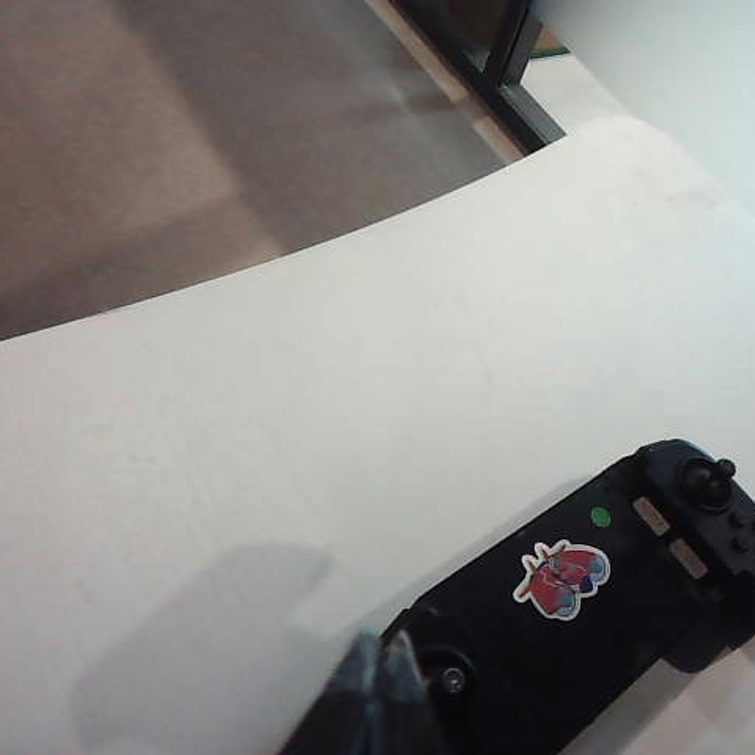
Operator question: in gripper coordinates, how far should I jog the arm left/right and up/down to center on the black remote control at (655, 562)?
Right 10.6 cm / down 16.5 cm.
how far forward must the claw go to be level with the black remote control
19.6 cm.
